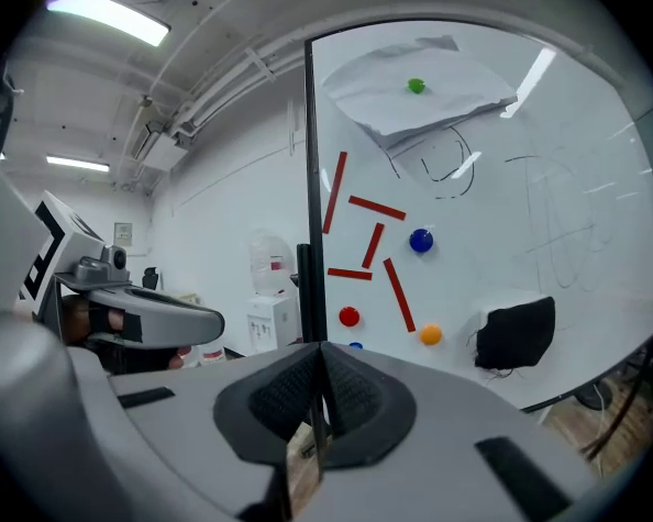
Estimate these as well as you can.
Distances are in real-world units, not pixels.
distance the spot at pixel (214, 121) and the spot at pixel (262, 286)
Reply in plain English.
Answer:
The segment joining the spot at pixel (214, 121) and the spot at pixel (262, 286) has a length of 269.4 cm.
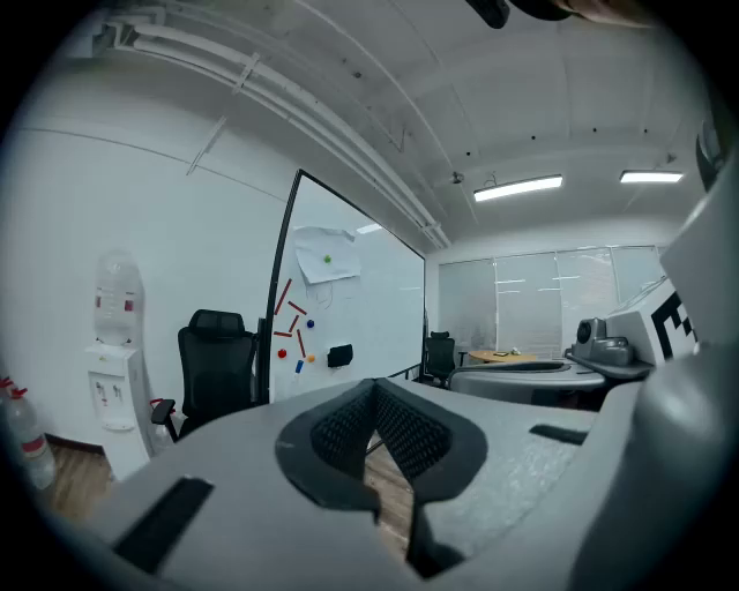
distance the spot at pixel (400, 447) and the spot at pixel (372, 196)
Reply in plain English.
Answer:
The segment joining the spot at pixel (400, 447) and the spot at pixel (372, 196) has a length of 284.4 cm.
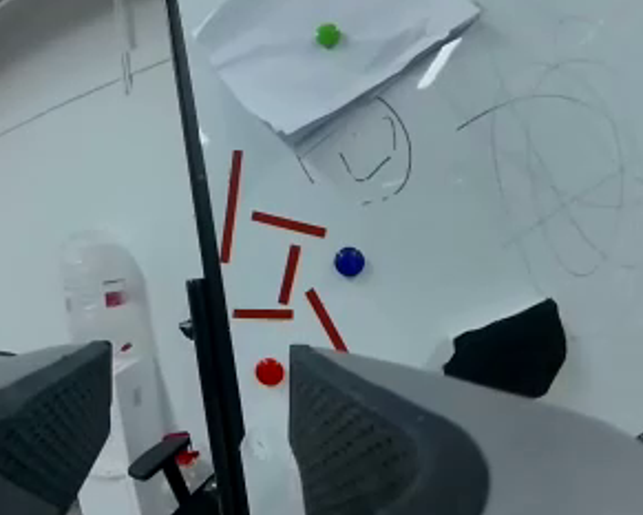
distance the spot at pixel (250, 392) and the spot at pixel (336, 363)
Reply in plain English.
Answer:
The segment joining the spot at pixel (250, 392) and the spot at pixel (336, 363) has a length of 30.9 cm.
